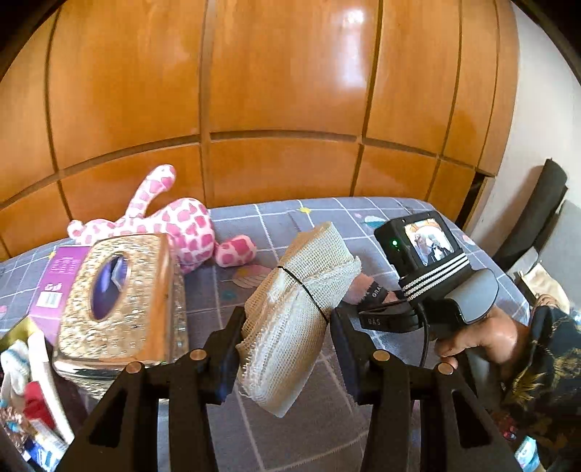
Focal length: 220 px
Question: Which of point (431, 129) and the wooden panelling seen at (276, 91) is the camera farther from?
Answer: Point (431, 129)

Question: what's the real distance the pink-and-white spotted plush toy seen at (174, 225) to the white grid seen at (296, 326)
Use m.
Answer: 0.208 metres

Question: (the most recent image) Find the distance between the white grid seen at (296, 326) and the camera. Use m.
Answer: 0.103 metres

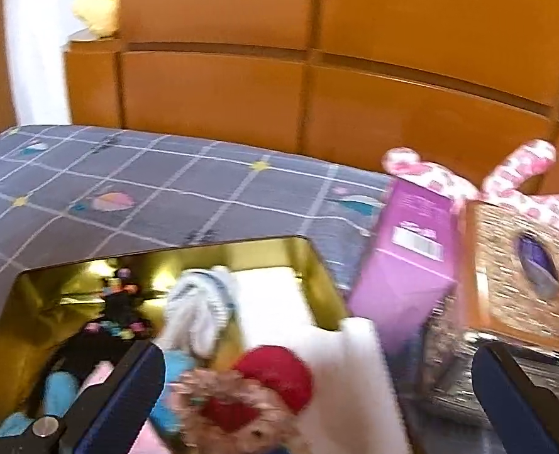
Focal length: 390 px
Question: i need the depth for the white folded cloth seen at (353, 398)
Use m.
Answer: 0.221 metres

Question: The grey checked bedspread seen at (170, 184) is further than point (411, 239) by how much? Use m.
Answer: 0.256 metres

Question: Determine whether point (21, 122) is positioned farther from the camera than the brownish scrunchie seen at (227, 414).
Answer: Yes

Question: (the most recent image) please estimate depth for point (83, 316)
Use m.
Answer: 0.318 metres

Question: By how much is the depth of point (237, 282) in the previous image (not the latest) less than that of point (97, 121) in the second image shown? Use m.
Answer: 0.447 metres

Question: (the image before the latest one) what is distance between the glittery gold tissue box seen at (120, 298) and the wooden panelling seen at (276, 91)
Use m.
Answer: 0.452 metres

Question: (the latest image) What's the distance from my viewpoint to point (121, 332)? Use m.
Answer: 0.257 metres

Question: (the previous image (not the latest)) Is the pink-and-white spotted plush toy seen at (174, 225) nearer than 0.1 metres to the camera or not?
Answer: No

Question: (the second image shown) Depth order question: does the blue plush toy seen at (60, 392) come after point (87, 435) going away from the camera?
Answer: Yes

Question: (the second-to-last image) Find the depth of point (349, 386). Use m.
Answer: 0.072 metres

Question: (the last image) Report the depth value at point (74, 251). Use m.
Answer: 0.400 metres

